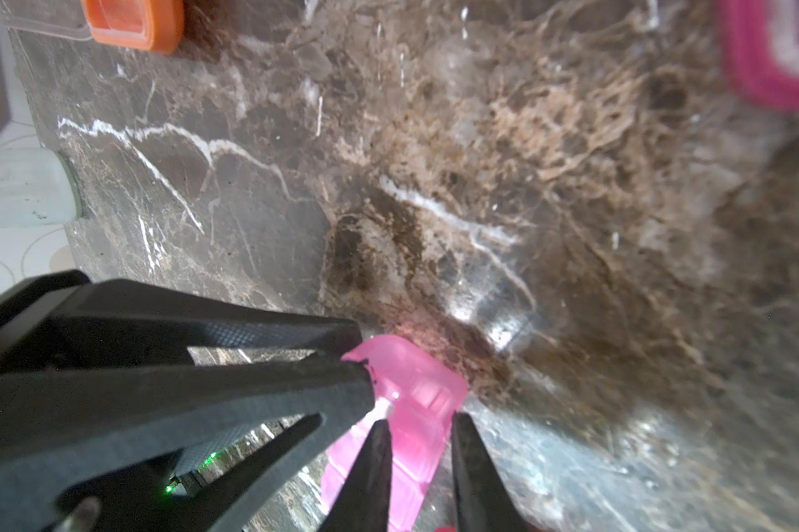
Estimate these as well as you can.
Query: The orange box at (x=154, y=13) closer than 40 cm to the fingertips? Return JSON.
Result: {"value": true}
